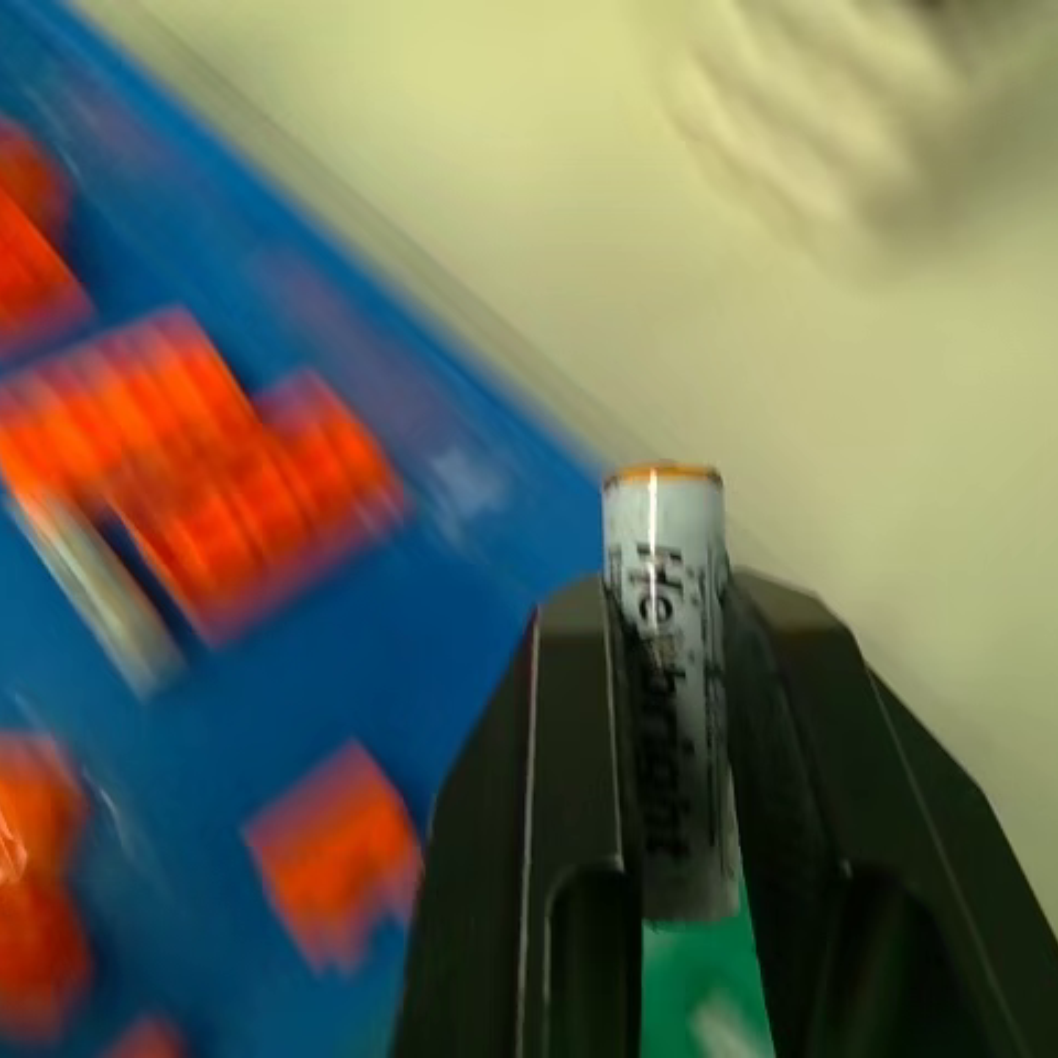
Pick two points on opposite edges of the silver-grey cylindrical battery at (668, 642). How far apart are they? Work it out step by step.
Real size ~ 4.6 cm
Opposite edges: (661, 465), (680, 923)
Size in pixels = sqrt((680 - 661)**2 + (923 - 465)**2) = 458 px
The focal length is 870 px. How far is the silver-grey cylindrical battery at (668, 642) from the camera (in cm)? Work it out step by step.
Distance from the camera = focal length * real size / size in pixels = 870 * 4.6 / 458 = 8.7 cm
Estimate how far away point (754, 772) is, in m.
0.07
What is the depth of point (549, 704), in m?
0.07
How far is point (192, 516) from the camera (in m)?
0.22
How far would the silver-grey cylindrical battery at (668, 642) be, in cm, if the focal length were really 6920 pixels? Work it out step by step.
Distance from the camera = focal length * real size / size in pixels = 6920 * 4.6 / 458 = 69.5 cm
